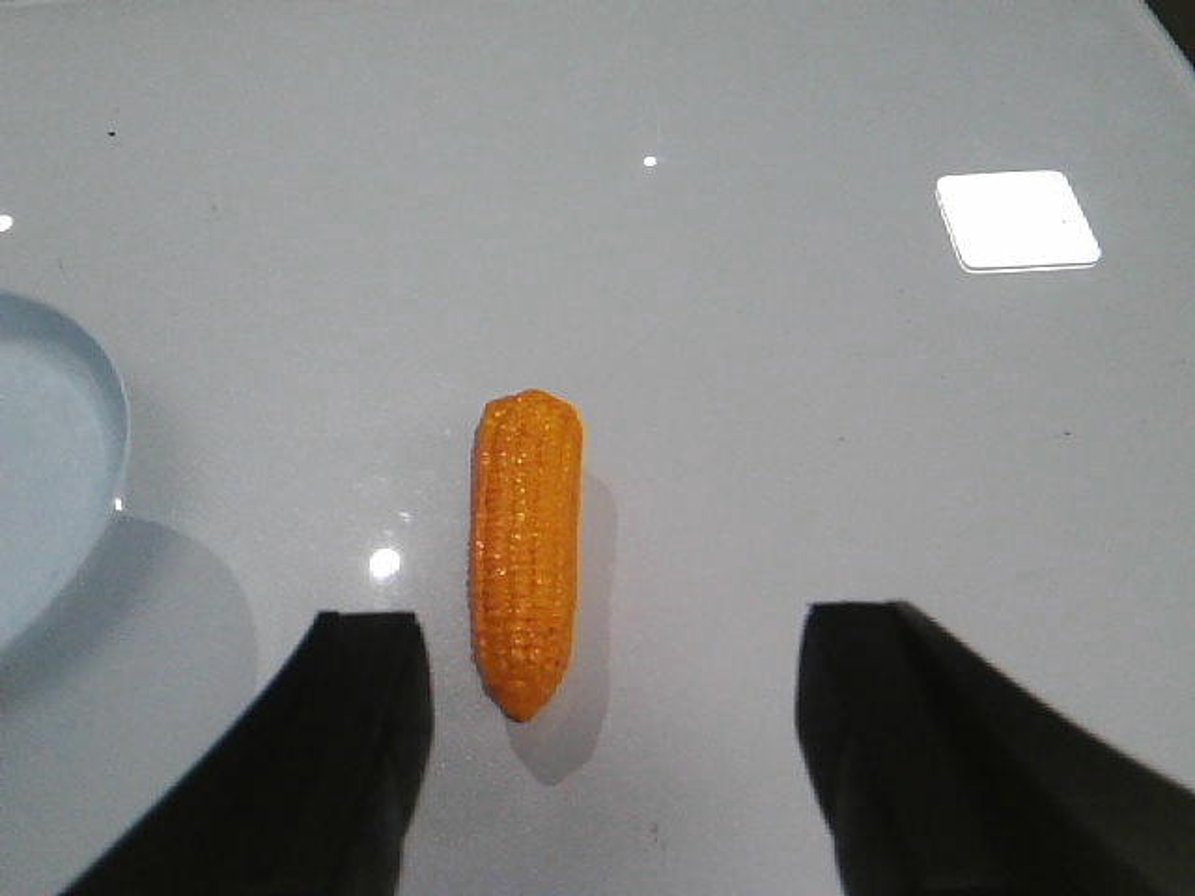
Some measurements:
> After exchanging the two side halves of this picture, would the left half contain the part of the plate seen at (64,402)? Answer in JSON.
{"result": "no"}
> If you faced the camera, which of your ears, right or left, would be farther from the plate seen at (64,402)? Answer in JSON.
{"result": "left"}
